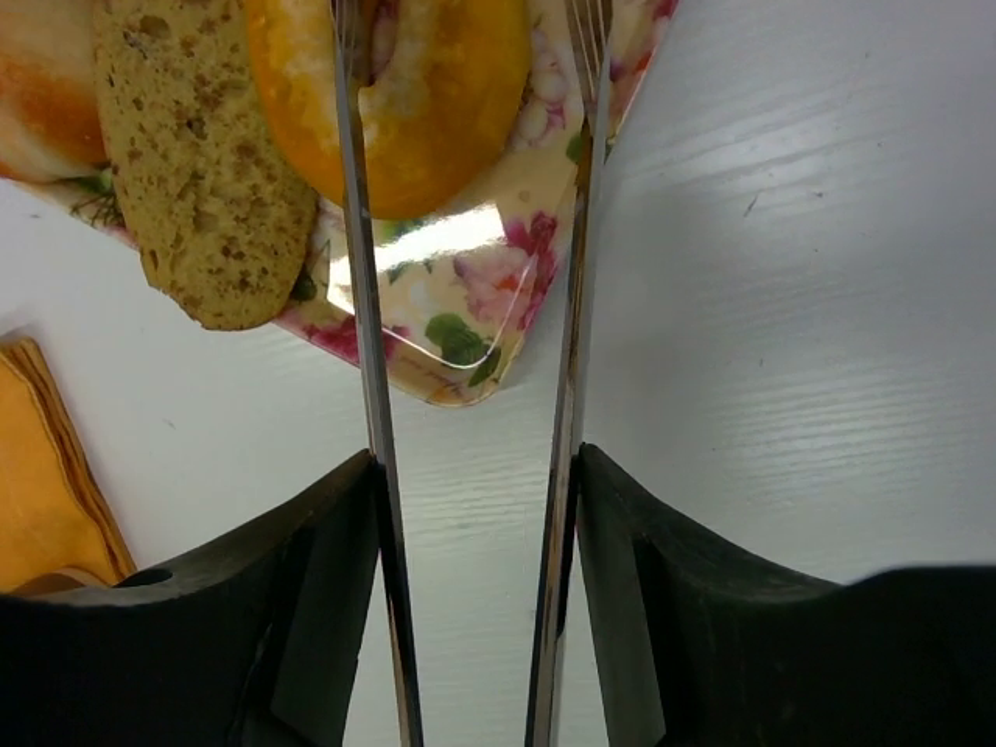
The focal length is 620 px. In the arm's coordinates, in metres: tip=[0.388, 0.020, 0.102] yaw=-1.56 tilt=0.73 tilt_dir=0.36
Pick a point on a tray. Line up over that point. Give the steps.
Tray: at (469, 271)
Where the gripper would land: (547, 394)
Gap right in the picture ≈ -0.027 m
Gap up in the picture ≈ 0.043 m
Picture right, in the arm's axes = (cos(yaw), sin(yaw)) = (cos(-1.56), sin(-1.56)) = (0.011, -1.000)
Picture up, in the arm's axes = (-sin(yaw), cos(yaw)) = (1.000, 0.011)
Move = gap right · picture right + gap up · picture up = -0.027 · (0.011, -1.000) + 0.043 · (1.000, 0.011) = (0.043, 0.027) m
Goal = tip + move = (0.388, 0.020) + (0.043, 0.027) = (0.431, 0.047) m
Distance to move = √(0.043² + 0.027²) = 0.051 m
Lined up before the move (within 0.02 m)? 0.051 ≥ 0.02, so no
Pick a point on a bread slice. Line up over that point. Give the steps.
Bread slice: at (220, 213)
Where the gripper would land: (547, 394)
Gap right in the picture ≈ -0.100 m
Gap up in the picture ≈ 0.063 m
Picture right, in the arm's axes = (cos(yaw), sin(yaw)) = (cos(-1.56), sin(-1.56)) = (0.011, -1.000)
Picture up, in the arm's axes = (-sin(yaw), cos(yaw)) = (1.000, 0.011)
Move = gap right · picture right + gap up · picture up = -0.100 · (0.011, -1.000) + 0.063 · (1.000, 0.011) = (0.062, 0.101) m
Goal = tip + move = (0.388, 0.020) + (0.062, 0.101) = (0.450, 0.121) m
Distance to move = √(0.062² + 0.101²) = 0.119 m
Lined up before the move (within 0.02 m)? 0.119 ≥ 0.02, so no
